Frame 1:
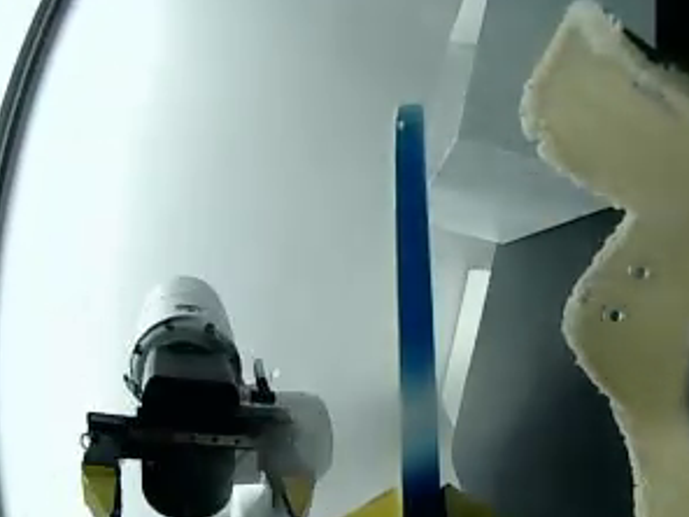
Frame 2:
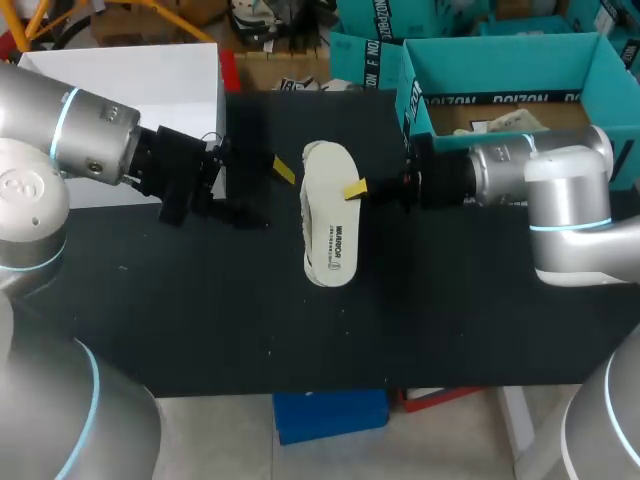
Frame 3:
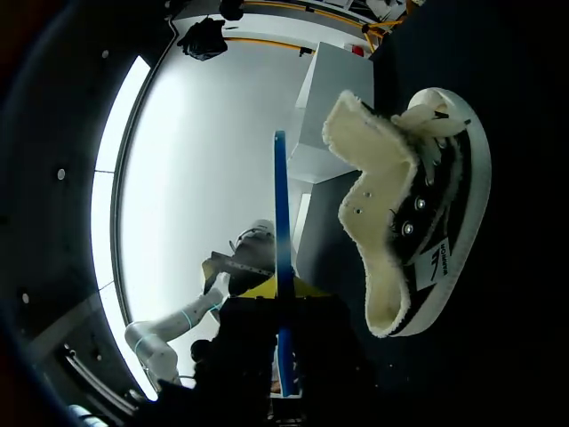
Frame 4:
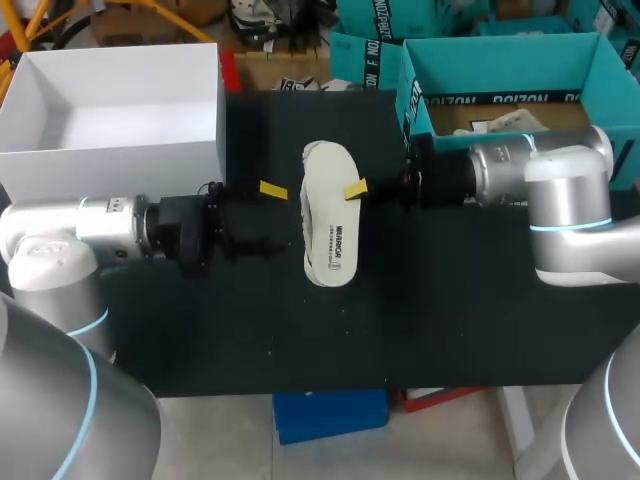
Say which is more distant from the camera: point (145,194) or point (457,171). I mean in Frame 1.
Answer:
point (145,194)
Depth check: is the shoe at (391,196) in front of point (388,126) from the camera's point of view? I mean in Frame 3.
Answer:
no
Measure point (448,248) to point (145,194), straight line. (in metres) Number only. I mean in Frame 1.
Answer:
1.07
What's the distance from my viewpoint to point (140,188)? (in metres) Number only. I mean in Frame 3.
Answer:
1.44
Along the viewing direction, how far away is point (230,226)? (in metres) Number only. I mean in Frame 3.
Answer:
1.56
